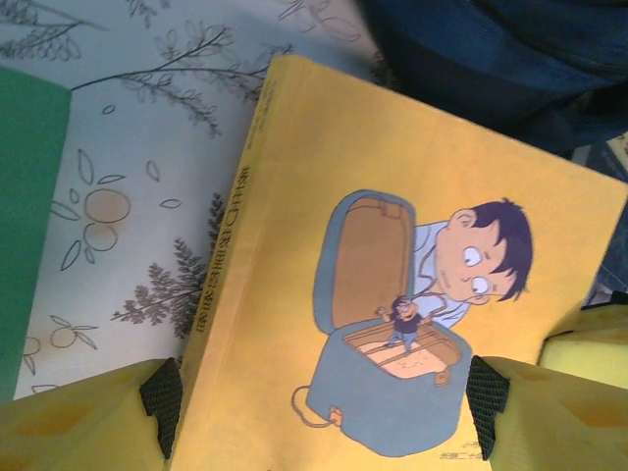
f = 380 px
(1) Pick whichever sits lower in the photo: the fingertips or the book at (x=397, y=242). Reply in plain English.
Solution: The fingertips are lower in the photo.
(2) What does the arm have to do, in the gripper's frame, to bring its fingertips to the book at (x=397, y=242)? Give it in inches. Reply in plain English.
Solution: Estimate: 1.0 in to the right, 0.5 in up and 1.9 in forward.
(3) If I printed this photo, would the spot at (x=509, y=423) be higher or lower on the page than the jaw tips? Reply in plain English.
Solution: The spot at (x=509, y=423) is lower in the photo.
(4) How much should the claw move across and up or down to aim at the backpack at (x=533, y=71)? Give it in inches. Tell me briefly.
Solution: About 3.3 in to the right and 2.6 in up.
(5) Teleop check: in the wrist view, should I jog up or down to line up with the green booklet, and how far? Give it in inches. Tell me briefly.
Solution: Move 2.3 in up.
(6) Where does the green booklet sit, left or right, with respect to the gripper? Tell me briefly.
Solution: left
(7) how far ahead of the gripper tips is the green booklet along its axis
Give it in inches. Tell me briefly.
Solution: 1.6 in.
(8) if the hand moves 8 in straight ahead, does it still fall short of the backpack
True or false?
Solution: false
